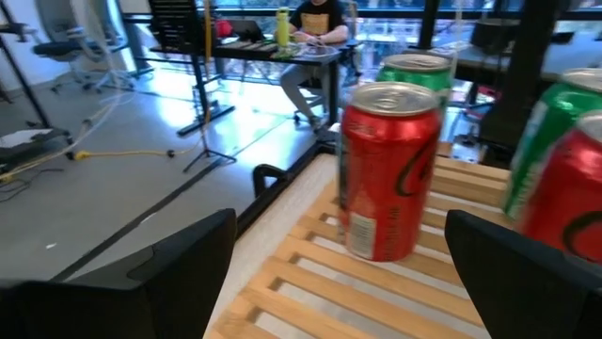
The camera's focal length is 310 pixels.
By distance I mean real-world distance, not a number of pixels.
> Point (480, 285) and point (435, 181): distance? Roughly is fine. Reply in plain English.
I'd say 10 inches.
> Compare the depth of point (102, 82) and point (512, 178); which is closer to the camera? Reply in plain English.
It's point (512, 178).
> Estimate the camera's range to point (480, 285). Roughly is fine. Reply in plain English.
Somewhere near 3 inches.
> I want the one farther from the camera, point (491, 291) or point (87, 62). Reply in plain English.
It's point (87, 62).
> Of point (435, 181) and point (199, 147), which sits deeper in the scene? Reply in plain English.
Point (199, 147), I'd say.
